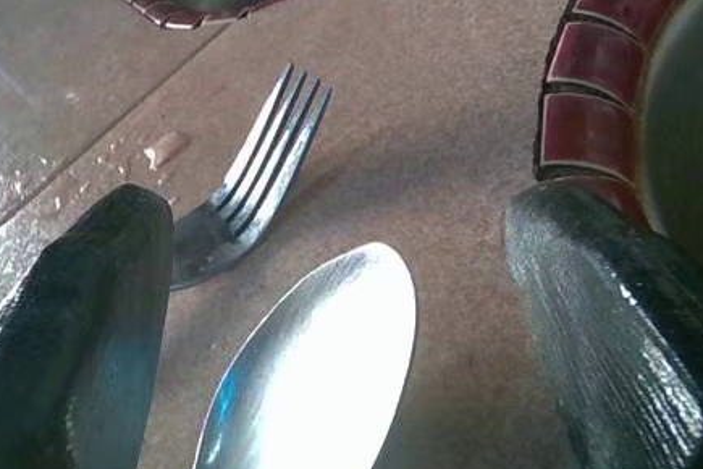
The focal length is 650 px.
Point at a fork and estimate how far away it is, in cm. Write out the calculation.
Location: (228, 223)
Endpoints: (178, 288), (320, 86)
Span in pixels = sqrt((320 - 178)^2 + (288 - 86)^2) = 247 px
True span: about 5.5 cm
Distance from the camera = focal length * true span / span in pixels = 650 * 5.5 / 247 = 14.5 cm
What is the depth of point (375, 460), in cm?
9.0
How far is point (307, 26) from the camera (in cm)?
19.1
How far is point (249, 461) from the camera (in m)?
0.106
